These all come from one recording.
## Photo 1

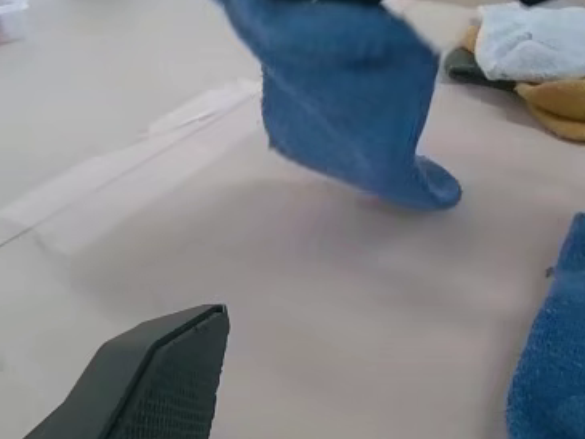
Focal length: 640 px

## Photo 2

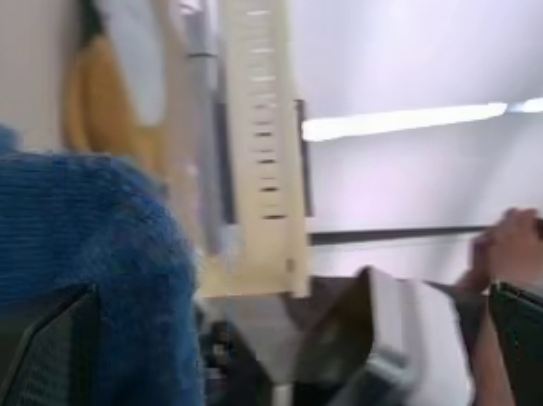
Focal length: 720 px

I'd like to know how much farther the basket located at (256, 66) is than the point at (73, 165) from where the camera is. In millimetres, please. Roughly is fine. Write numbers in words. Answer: four hundred seven millimetres
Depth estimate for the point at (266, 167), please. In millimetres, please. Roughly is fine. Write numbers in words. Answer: five hundred twenty-five millimetres
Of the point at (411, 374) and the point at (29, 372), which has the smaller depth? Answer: the point at (29, 372)
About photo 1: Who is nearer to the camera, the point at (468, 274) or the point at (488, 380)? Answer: the point at (488, 380)
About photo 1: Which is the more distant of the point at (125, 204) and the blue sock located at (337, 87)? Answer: the point at (125, 204)
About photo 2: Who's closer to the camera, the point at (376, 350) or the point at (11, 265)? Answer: the point at (11, 265)
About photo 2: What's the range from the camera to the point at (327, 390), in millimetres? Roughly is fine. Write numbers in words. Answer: one hundred seventy-two millimetres
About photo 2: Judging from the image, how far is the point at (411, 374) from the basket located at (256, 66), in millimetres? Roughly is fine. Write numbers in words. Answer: three hundred seventy-seven millimetres
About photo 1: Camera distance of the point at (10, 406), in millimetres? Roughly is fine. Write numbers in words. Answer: two hundred fourteen millimetres
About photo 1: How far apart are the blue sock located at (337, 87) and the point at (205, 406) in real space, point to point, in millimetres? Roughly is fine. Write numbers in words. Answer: one hundred forty-one millimetres
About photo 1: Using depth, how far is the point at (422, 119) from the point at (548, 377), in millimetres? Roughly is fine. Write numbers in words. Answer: one hundred one millimetres
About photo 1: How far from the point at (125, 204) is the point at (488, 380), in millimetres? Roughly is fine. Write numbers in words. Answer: one hundred eighty-nine millimetres
